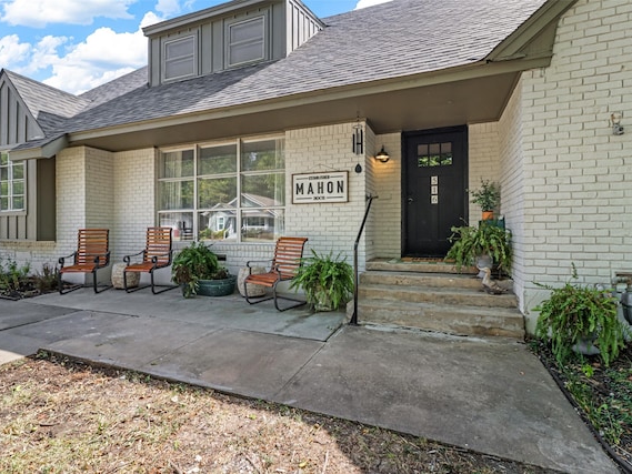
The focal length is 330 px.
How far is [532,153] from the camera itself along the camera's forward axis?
3.53 meters

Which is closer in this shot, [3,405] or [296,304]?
[3,405]

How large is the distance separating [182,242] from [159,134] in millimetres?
2045

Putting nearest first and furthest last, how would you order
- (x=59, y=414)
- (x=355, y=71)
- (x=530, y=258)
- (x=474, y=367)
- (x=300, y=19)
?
(x=59, y=414), (x=474, y=367), (x=530, y=258), (x=355, y=71), (x=300, y=19)

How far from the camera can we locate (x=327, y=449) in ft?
5.96

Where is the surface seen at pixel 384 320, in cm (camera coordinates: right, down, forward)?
(81, 99, 398)

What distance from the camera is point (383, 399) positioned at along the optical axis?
7.54 ft

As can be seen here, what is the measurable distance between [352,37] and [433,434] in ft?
20.2

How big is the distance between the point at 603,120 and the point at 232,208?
17.4 ft

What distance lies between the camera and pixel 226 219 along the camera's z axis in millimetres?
6299

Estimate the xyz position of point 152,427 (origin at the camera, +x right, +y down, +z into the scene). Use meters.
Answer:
(-0.98, 1.15, 2.00)

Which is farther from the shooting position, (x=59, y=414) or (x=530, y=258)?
(x=530, y=258)

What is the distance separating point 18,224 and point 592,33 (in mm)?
9402

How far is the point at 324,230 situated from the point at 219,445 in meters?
3.83

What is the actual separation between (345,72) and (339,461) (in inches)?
171

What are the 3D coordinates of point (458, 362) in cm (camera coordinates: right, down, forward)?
(123, 109, 292)

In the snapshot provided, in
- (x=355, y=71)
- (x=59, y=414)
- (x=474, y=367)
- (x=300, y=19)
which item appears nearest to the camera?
(x=59, y=414)

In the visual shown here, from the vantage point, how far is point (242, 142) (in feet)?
20.1

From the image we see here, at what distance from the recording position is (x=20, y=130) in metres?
6.59

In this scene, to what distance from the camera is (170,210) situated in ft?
22.0

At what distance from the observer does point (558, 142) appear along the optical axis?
345cm

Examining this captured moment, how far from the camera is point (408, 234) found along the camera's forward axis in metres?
5.78

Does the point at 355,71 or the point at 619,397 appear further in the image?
the point at 355,71
